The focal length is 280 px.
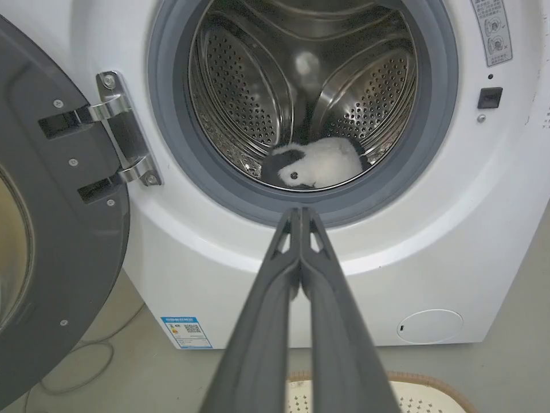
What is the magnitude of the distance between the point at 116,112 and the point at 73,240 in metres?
0.148

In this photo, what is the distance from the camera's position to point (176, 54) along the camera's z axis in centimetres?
30.1

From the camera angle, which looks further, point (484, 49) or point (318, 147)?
point (318, 147)

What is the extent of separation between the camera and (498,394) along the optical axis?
1.443 ft

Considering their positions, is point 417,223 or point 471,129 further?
point 417,223

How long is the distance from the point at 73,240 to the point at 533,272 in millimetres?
914

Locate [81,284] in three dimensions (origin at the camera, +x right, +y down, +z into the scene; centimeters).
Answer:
(-22.7, 9.2, 35.0)

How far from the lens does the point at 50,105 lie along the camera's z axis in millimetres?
275

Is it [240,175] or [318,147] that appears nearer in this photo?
[240,175]

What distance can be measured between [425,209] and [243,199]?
0.822 ft

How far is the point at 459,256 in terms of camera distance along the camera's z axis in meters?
0.375

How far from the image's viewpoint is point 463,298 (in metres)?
0.425

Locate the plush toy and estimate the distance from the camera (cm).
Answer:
[314,168], 53.7 cm

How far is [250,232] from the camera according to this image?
0.426 m

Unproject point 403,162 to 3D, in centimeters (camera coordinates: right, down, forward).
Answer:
(16.0, -5.6, 33.7)

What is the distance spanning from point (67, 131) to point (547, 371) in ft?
2.670

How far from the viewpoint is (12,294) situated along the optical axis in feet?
1.003

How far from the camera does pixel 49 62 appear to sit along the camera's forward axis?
27.4 cm
